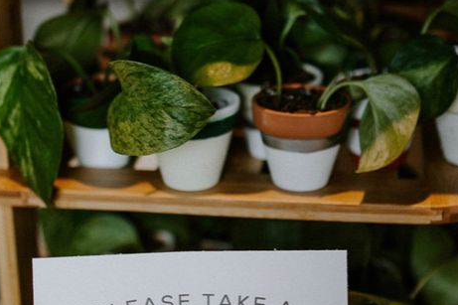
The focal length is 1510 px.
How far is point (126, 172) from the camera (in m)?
0.84
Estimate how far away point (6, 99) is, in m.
0.79
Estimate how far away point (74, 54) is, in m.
0.88
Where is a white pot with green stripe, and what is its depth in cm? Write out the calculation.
Location: (203, 147)
Edge pixels: (177, 189), (234, 92)
Span in the image = sqrt((234 - 177)^2 + (189 - 92)^2) = 113 px
True span: about 6.0 cm
Depth = focal length * true span / span in the image = 1510 * 6.0 / 113 = 80.2 cm
